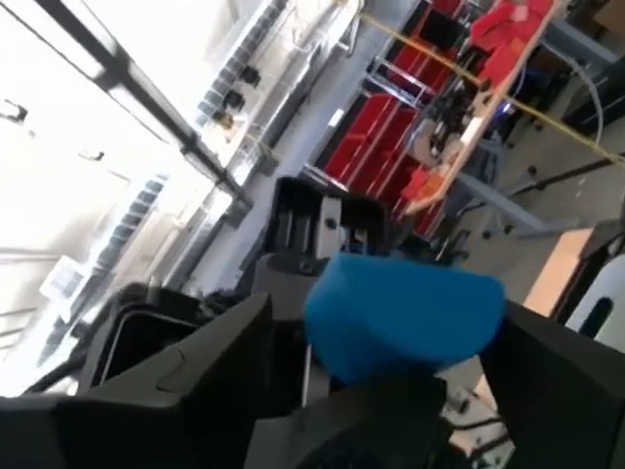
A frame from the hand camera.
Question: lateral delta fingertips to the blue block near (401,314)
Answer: right by 0.4 centimeters

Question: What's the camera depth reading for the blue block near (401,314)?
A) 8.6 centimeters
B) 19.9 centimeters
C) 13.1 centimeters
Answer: A) 8.6 centimeters

